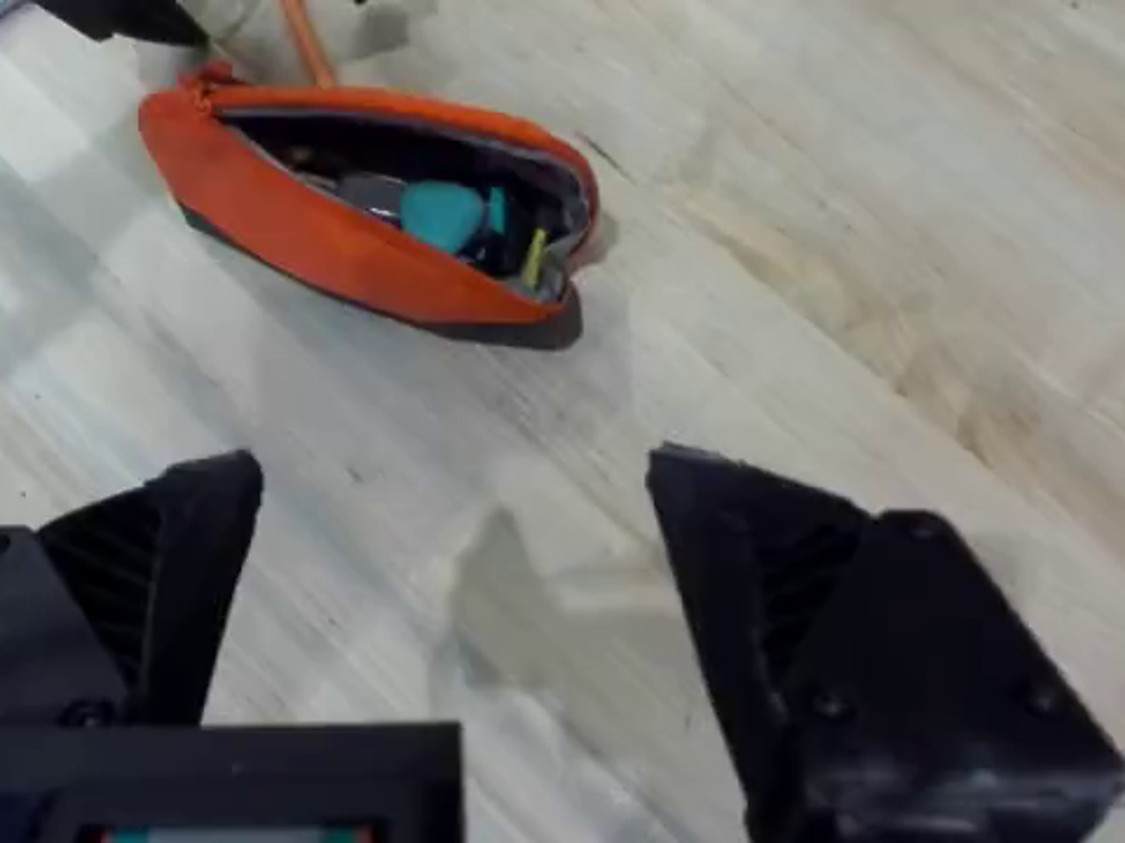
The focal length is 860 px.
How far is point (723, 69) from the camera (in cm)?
43.3
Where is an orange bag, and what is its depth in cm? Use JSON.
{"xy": [369, 223], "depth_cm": 36.9}
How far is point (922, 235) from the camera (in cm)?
40.7
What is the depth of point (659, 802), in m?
0.406
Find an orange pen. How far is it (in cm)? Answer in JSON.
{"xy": [301, 38], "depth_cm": 47.4}
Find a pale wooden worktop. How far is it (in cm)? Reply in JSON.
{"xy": [908, 258], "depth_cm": 40.8}
